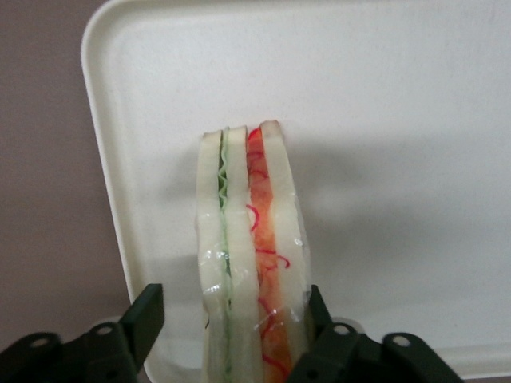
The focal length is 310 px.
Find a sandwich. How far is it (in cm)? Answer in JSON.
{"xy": [231, 320], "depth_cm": 12.6}
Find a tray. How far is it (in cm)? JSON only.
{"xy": [398, 120], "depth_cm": 19.2}
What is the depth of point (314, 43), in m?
0.18
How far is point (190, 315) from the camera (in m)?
0.22
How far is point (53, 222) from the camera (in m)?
0.20
